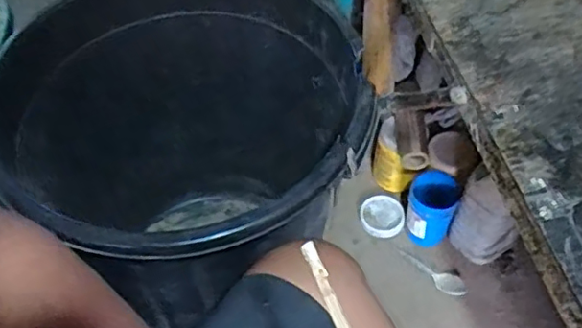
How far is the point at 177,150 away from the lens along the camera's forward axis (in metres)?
1.174

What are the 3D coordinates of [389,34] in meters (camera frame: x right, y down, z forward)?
(0.174, -0.230, 1.079)

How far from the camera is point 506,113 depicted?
2.236 feet

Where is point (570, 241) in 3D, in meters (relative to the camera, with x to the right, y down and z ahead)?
(0.266, 0.074, 0.590)

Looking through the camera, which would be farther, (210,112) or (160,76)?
(210,112)

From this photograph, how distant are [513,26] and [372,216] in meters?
0.553

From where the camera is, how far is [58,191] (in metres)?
0.917

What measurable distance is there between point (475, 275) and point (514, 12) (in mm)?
550

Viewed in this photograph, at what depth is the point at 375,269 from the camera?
117.2cm

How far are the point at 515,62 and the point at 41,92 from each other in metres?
0.641

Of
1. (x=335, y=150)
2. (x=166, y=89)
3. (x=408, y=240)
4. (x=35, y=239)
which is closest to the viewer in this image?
(x=35, y=239)

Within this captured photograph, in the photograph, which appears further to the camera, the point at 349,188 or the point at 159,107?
the point at 349,188

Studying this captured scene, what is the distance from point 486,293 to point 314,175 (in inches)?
25.12

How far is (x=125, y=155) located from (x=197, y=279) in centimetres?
45.1

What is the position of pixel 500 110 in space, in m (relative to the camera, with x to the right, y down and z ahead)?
(0.234, -0.059, 0.685)

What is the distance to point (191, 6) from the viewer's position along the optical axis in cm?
93.0

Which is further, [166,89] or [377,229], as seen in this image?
[377,229]

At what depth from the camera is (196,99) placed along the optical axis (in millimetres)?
1091

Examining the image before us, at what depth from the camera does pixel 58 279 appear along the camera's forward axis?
1.149 feet

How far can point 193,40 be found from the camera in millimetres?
972

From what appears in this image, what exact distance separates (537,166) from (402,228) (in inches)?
22.94

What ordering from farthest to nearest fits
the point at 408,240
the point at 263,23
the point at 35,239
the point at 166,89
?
the point at 408,240 → the point at 166,89 → the point at 263,23 → the point at 35,239

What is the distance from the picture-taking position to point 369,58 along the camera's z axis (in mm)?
1122
